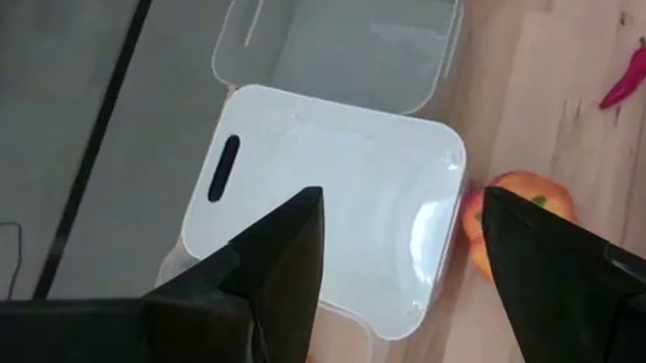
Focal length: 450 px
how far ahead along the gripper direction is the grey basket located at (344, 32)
0.342 m
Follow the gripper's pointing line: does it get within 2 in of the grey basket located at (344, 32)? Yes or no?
yes
